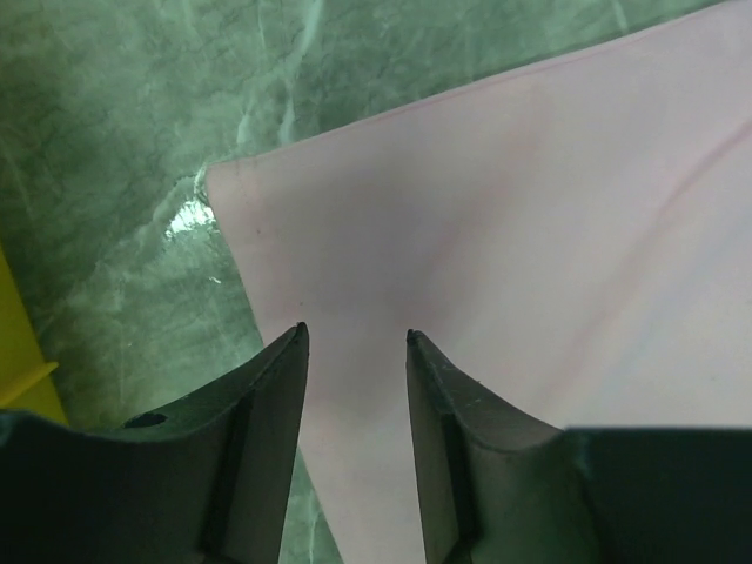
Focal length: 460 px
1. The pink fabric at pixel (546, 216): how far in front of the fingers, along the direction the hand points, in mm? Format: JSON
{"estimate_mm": 63}
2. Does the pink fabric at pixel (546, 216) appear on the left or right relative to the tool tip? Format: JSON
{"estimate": "right"}
